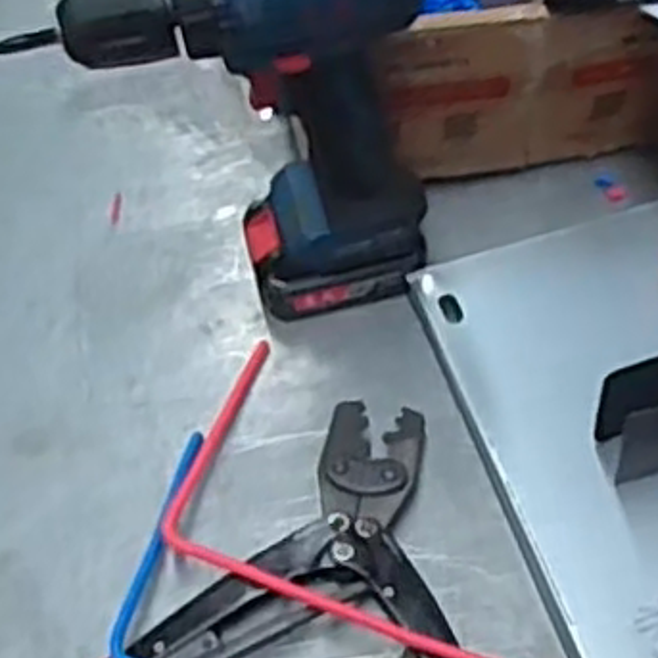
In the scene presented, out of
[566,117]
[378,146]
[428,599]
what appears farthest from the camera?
[566,117]

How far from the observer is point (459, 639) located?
1.726ft

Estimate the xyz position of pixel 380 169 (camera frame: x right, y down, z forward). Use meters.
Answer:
(0.026, -0.080, 0.603)

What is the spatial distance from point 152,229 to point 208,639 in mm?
269

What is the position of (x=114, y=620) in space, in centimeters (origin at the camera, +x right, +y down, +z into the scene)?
(-9.8, 13.3, 53.4)

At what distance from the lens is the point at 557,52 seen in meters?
0.633

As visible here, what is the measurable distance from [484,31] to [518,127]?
0.073 metres

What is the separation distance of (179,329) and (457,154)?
18.7 centimetres

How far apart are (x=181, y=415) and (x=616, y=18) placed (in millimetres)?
306

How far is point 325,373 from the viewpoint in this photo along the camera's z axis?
62.8 cm

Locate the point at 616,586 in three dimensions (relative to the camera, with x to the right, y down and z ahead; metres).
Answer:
(0.129, 0.115, 0.518)

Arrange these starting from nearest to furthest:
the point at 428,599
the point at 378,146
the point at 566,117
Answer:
1. the point at 428,599
2. the point at 378,146
3. the point at 566,117

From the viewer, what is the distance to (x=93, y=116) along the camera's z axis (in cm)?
77.2

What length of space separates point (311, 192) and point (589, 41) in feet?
0.547

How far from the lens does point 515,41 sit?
625mm

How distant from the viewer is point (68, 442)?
24.13 inches

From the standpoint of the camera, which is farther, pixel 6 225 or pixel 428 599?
pixel 6 225

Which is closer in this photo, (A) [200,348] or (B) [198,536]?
(B) [198,536]

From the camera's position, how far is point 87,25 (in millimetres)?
511

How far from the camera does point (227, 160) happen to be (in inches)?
28.97

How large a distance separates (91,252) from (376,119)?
0.212 meters

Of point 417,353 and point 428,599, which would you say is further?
point 417,353

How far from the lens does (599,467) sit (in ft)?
1.814
